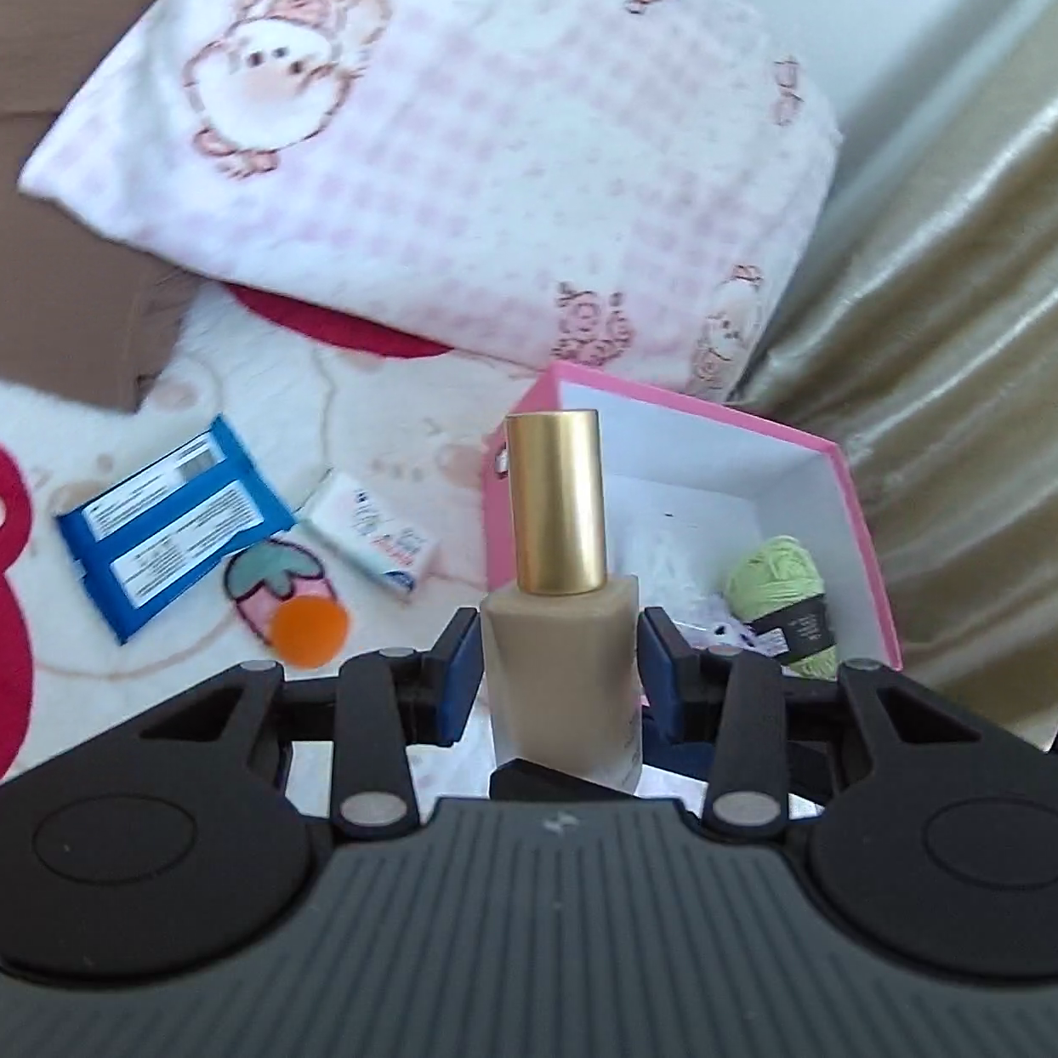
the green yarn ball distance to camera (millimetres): 452
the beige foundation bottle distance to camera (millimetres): 136
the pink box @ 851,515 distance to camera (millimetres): 489
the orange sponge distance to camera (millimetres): 313
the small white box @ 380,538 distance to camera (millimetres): 372
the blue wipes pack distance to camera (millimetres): 306
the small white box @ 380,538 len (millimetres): 84
